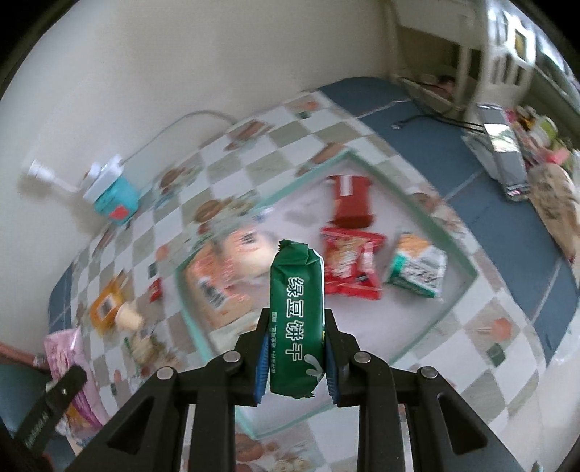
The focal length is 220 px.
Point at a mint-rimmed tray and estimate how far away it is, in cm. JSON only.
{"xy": [471, 269], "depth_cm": 18.6}
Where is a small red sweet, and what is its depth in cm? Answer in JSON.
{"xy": [155, 291], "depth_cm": 28.1}
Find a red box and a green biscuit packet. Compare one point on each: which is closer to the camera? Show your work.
Red box: pixel (352, 197), depth ≈ 24.8 cm
Green biscuit packet: pixel (295, 308), depth ≈ 9.8 cm
Depths: 9.8 < 24.8
Answer: green biscuit packet
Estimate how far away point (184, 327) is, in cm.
26.4
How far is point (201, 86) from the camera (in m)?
0.32
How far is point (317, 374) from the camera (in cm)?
9.0
